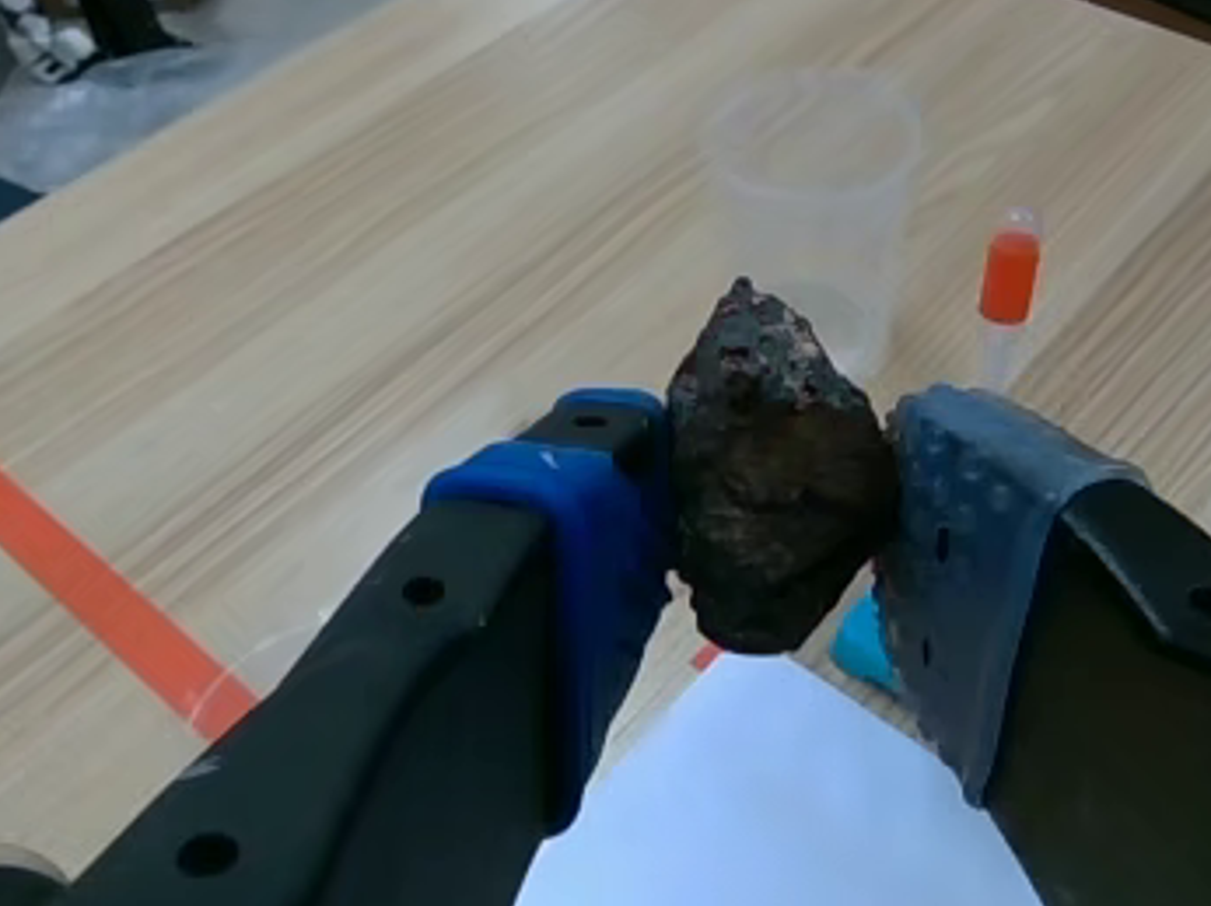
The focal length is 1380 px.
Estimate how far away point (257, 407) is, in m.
0.514
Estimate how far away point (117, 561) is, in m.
0.467
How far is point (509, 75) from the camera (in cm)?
65.6
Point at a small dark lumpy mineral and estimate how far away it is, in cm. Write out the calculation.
Position in the image: (785, 466)
Endpoints: (672, 470), (892, 461)
Size in pixels = √((892 − 672)² + (470 − 461)²) = 220 px
True size ≈ 2.2 cm
Depth = focal length × true size / size in pixels = 1380 × 2.2 / 220 = 13.8 cm
